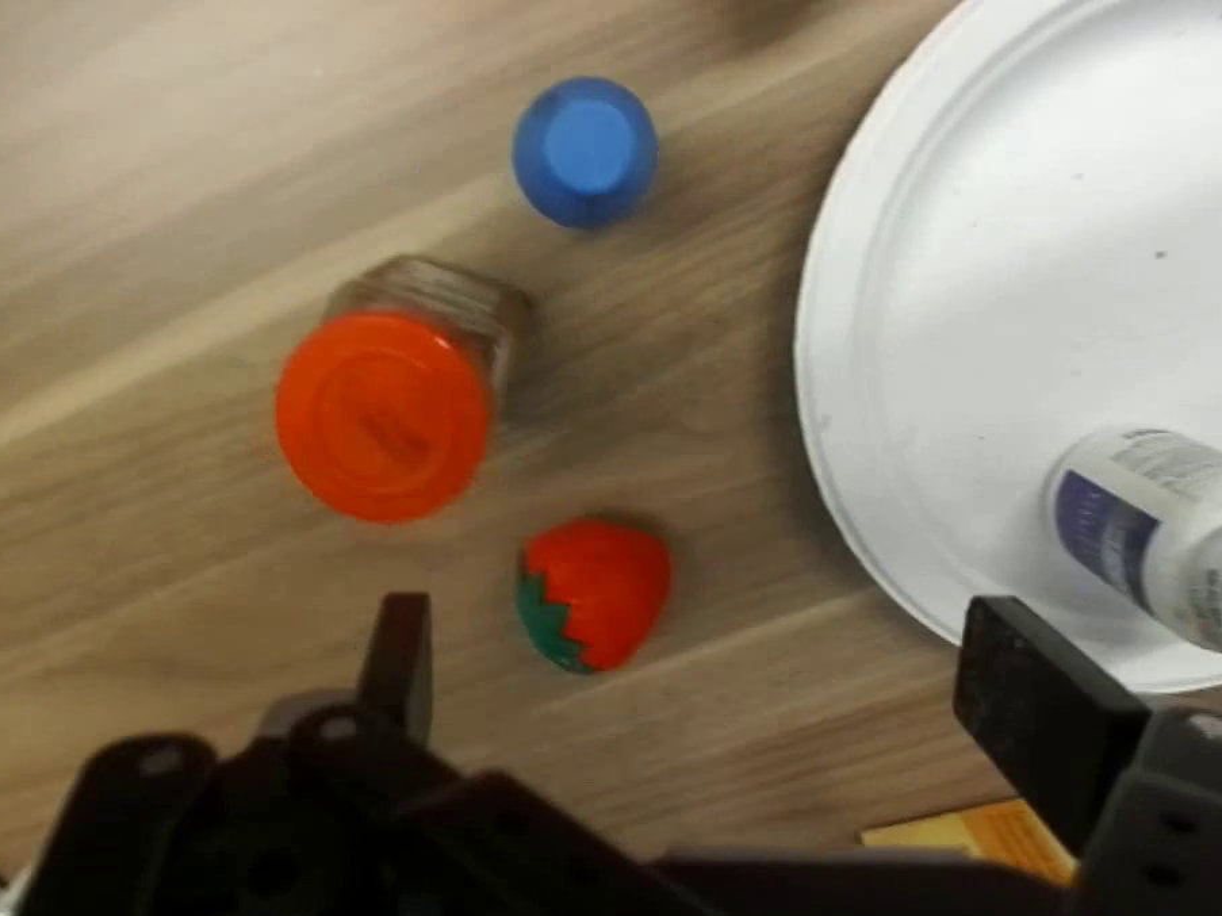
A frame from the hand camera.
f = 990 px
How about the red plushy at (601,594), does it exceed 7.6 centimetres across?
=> no
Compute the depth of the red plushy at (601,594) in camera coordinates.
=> It's about 0.282 metres away.
